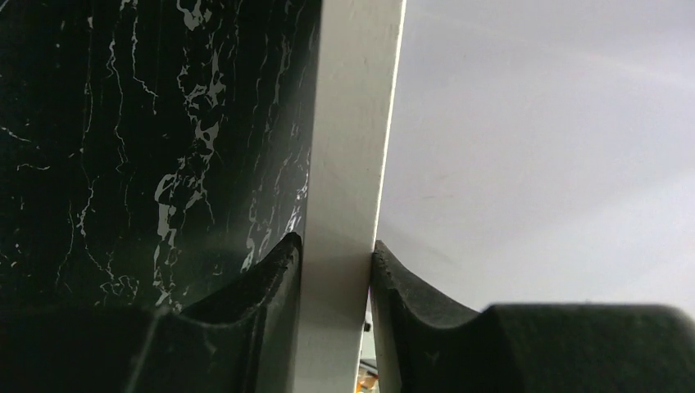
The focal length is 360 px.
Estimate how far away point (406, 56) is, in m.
0.742
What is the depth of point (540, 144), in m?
0.700
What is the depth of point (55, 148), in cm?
15.9
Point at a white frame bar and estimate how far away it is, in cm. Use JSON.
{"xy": [361, 22], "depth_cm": 10.9}
